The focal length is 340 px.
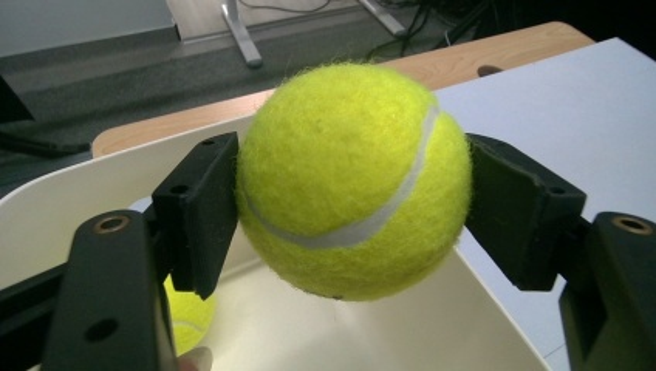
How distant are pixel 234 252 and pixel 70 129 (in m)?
1.267

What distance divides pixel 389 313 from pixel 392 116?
0.184 m

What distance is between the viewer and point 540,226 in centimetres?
7.4

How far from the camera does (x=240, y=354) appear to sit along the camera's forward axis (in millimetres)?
241

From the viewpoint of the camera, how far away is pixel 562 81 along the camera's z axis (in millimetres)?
480

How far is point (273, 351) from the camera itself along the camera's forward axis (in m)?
0.243

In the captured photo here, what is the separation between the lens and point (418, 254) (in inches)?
3.18

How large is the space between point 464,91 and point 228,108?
0.306m

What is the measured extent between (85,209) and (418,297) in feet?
0.600

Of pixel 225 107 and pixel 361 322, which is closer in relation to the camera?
pixel 361 322

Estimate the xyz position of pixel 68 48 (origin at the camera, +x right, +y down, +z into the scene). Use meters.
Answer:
(-1.062, -0.565, 1.371)

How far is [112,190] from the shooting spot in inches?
6.79

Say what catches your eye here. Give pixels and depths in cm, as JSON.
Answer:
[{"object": "tennis ball", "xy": [355, 181], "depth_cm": 7.5}]

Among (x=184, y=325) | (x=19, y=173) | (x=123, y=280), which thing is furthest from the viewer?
(x=19, y=173)

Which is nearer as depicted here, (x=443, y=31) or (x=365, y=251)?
(x=365, y=251)

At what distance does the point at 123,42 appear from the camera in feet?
4.708

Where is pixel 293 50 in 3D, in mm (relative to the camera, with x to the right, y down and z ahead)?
(-157, -644, 1592)

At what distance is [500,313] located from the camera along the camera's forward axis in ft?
0.433
